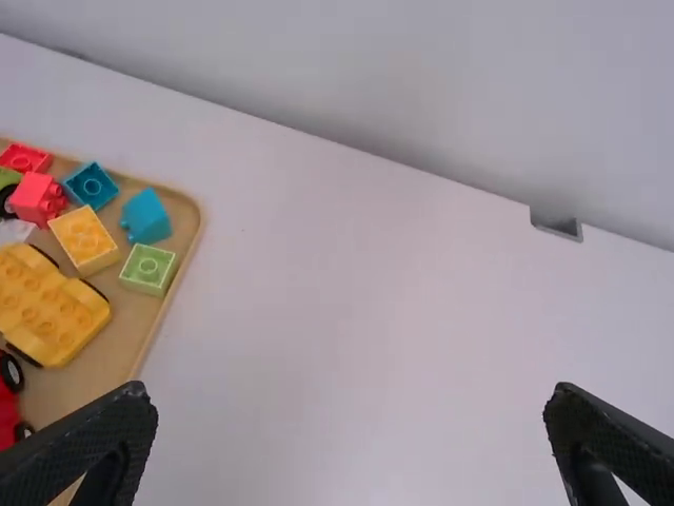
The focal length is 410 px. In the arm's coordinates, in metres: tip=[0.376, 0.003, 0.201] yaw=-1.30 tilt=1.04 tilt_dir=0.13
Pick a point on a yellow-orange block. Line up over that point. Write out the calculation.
Yellow-orange block: pixel (85, 240)
Spot straight below the gripper: (273, 481)
Error right in the image ≈ -0.161 m
Error up in the image ≈ 0.160 m
Image right, in the arm's axes = (cos(yaw), sin(yaw)) = (cos(-1.30), sin(-1.30)) = (0.267, -0.964)
Image up, in the arm's axes = (-sin(yaw), cos(yaw)) = (0.964, 0.267)
Move = error right × image right + error up × image up = -0.161 × (0.267, -0.964) + 0.160 × (0.964, 0.267) = (0.111, 0.198) m
New position = tip + move = (0.376, 0.003) + (0.111, 0.198) = (0.487, 0.201) m
Length of the move = √(0.111² + 0.198²) = 0.227 m
Lined up already (within 0.02 m)? 0.227 ≥ 0.02, so no
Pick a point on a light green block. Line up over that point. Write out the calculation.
Light green block: pixel (149, 269)
Spot straight below the gripper: (273, 481)
Error right in the image ≈ -0.112 m
Error up in the image ≈ 0.145 m
Image right, in the arm's axes = (cos(yaw), sin(yaw)) = (cos(-1.30), sin(-1.30)) = (0.267, -0.964)
Image up, in the arm's axes = (-sin(yaw), cos(yaw)) = (0.964, 0.267)
Move = error right × image right + error up × image up = -0.112 × (0.267, -0.964) + 0.145 × (0.964, 0.267) = (0.110, 0.147) m
New position = tip + move = (0.376, 0.003) + (0.110, 0.147) = (0.486, 0.150) m
Length of the move = √(0.110² + 0.147²) = 0.184 m
Lined up already (within 0.02 m)? 0.184 ≥ 0.02, so no
